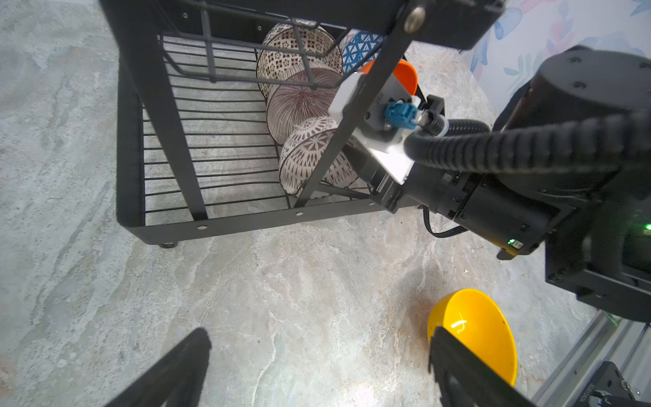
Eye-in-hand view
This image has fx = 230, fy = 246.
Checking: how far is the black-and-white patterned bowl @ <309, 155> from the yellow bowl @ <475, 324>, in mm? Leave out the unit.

305

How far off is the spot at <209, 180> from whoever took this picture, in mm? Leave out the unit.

286

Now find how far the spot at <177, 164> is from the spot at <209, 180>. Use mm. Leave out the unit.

168

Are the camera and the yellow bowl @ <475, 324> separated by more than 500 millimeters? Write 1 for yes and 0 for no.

0

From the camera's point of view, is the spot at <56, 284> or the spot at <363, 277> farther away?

spot at <363, 277>

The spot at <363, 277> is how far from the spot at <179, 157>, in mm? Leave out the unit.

258

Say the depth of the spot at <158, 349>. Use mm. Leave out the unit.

216

